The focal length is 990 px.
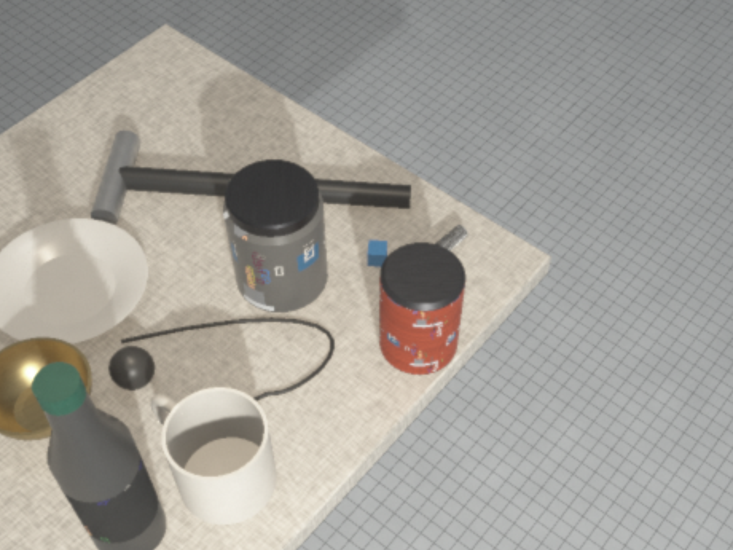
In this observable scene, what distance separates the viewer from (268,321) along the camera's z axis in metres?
0.944

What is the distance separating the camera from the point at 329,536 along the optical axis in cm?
178.0

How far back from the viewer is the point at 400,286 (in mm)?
834

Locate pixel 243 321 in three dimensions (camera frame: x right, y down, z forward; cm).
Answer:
(-11.7, 4.4, 94.3)

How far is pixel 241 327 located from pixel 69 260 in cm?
18.8

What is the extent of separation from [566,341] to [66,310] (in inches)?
51.04

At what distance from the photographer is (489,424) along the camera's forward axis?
1918mm

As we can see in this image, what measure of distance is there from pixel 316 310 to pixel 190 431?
0.611ft

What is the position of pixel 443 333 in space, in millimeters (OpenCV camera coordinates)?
(68, 52, 860)

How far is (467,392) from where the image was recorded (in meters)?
1.963

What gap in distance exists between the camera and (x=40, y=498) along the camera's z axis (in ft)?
2.748

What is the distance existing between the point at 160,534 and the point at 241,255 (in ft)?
0.826

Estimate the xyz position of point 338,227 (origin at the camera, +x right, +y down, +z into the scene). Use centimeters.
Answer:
(-2.8, -4.9, 101.8)

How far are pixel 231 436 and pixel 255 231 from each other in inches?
7.04

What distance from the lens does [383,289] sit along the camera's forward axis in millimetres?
838

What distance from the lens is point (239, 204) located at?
86.8cm

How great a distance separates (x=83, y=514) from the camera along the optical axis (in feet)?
2.403
